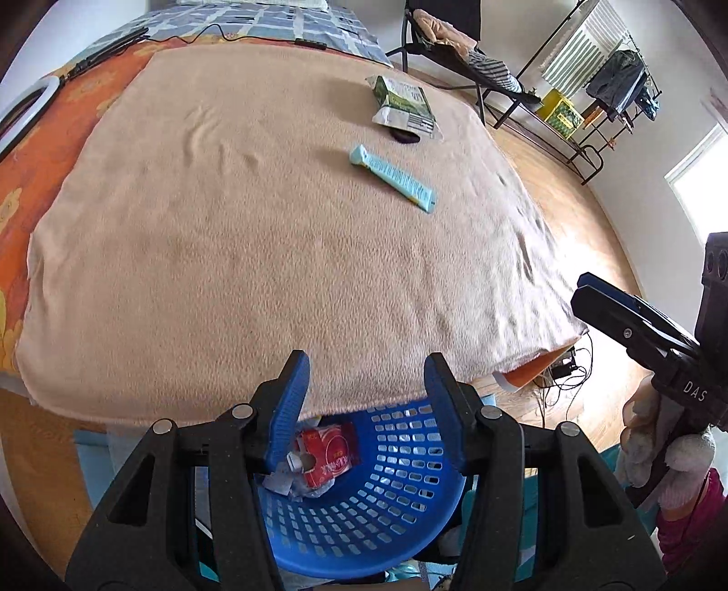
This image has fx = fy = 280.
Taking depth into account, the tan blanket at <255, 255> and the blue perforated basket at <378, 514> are 319 mm apart.
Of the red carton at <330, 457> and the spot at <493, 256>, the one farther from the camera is the red carton at <330, 457>.
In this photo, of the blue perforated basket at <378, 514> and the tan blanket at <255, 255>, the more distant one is the blue perforated basket.
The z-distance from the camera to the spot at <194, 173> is 189 mm.
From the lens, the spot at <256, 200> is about 202 mm away.
